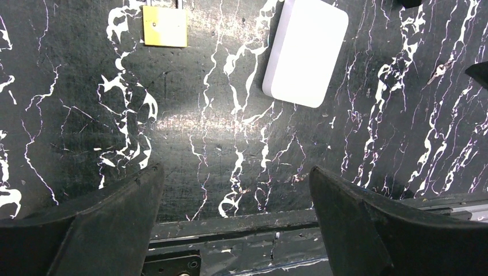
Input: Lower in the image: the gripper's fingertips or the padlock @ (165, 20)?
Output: The gripper's fingertips.
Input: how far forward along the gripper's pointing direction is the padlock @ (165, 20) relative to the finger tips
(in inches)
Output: 5.2 in.
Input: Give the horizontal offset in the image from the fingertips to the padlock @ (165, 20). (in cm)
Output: Left: 6.1 cm.
